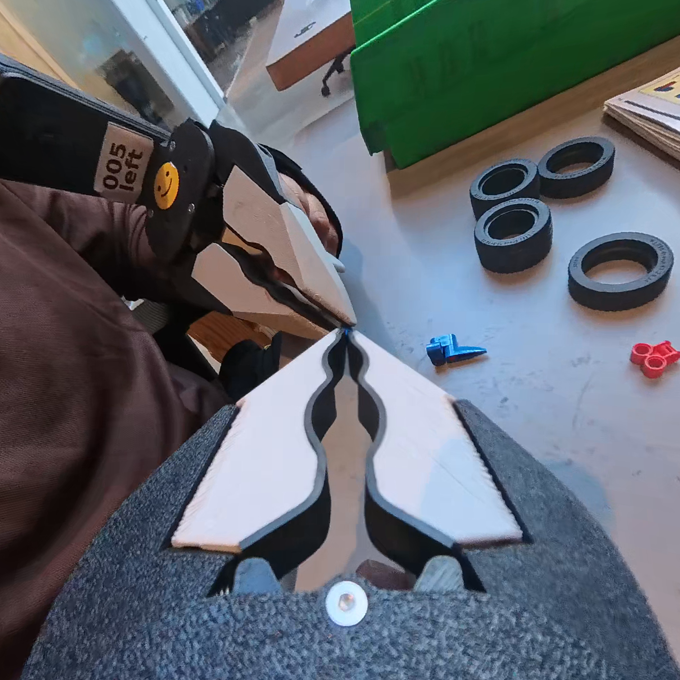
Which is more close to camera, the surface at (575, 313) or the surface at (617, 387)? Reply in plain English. Of the surface at (575, 313) and the surface at (617, 387), the camera is closer to the surface at (617, 387).
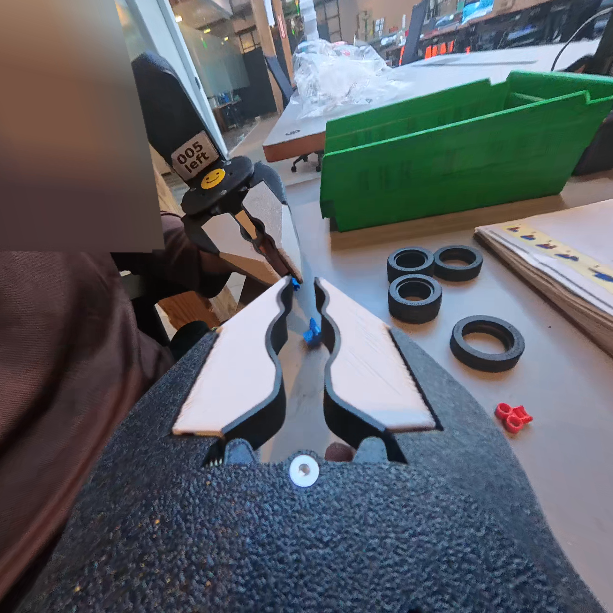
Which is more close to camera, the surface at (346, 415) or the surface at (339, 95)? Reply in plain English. Of the surface at (346, 415) and the surface at (339, 95), the camera is closer to the surface at (346, 415).
